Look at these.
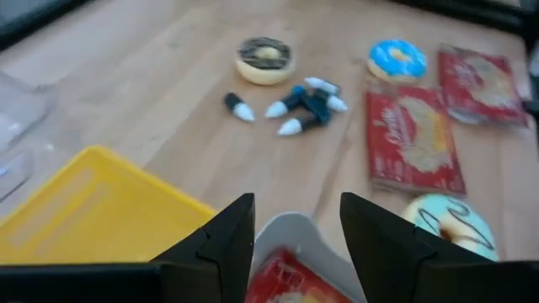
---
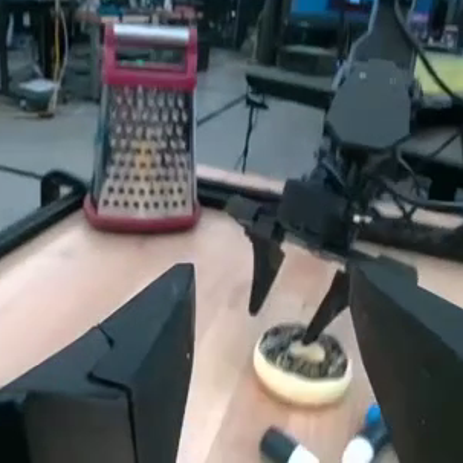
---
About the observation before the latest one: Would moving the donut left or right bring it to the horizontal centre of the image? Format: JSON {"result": "left"}
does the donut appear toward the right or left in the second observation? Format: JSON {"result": "right"}
